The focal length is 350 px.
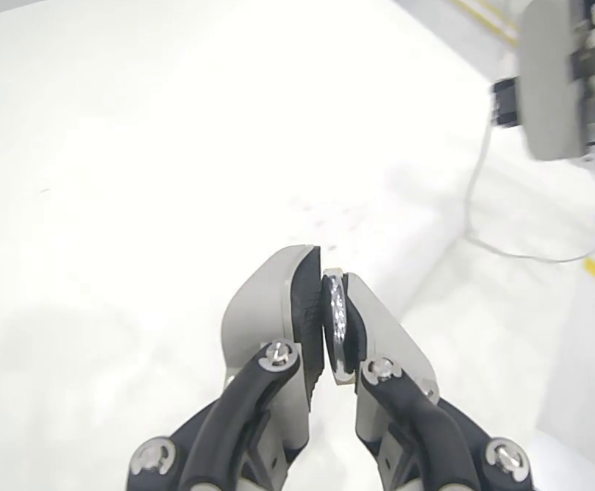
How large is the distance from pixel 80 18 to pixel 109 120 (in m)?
0.13

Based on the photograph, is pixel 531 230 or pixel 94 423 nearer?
pixel 94 423

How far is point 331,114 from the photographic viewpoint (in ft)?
1.26

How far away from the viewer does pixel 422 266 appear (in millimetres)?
315

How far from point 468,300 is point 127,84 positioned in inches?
14.08

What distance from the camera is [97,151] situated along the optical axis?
28.3cm

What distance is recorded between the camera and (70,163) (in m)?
0.27

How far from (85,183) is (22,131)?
6.2cm

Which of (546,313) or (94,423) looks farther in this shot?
(546,313)

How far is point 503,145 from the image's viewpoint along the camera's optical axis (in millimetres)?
463

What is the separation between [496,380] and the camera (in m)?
0.28

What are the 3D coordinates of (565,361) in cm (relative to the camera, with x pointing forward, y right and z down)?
(115.1, 99.5, 42.3)

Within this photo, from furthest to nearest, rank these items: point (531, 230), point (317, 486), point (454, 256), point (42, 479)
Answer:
1. point (531, 230)
2. point (454, 256)
3. point (317, 486)
4. point (42, 479)

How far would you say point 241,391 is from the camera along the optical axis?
8.1cm

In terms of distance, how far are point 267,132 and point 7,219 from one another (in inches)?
8.22

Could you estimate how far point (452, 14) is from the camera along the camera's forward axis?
239.1cm

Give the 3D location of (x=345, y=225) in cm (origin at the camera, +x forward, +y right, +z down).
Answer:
(31.2, 4.2, -1.8)

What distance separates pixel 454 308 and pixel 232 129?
0.842 feet

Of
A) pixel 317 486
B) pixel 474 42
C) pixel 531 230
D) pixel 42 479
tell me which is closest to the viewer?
pixel 42 479

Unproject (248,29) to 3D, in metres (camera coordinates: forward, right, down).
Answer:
(0.418, -0.054, -0.240)

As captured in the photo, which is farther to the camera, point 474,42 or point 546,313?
point 474,42

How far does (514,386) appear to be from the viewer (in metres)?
0.28

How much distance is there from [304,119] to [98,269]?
0.774 feet
